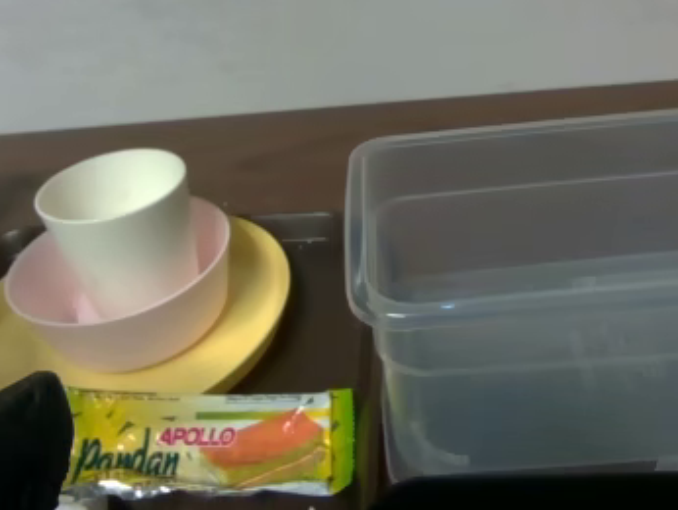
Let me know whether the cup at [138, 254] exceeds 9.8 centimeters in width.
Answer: No.
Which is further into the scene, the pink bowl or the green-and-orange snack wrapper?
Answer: pink bowl
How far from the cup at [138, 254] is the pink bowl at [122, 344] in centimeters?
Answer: 4.6
